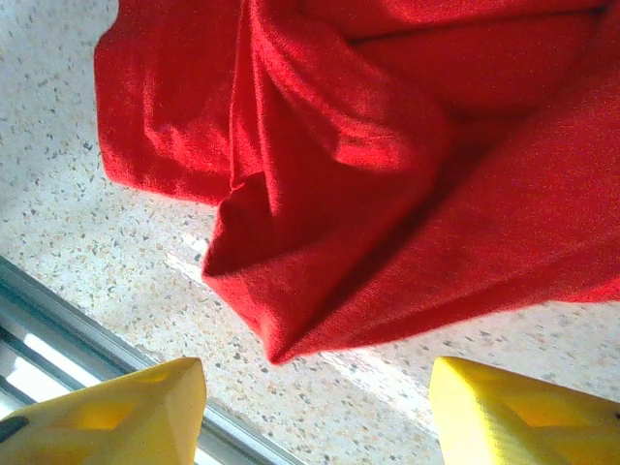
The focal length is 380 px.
Measured from the camera, the spot at pixel x=79, y=252 is 21 cm away.
The z-distance from the camera to the spot at pixel x=63, y=322 is 22 cm.
The camera's distance to the metal rail at x=58, y=324 comes out to 22 cm.
The spot at pixel x=458, y=139 lies at roughly 13 cm from the camera.
Between the spot at pixel x=560, y=98 and the spot at pixel x=453, y=434, the one that comes first in depth is the spot at pixel x=453, y=434.
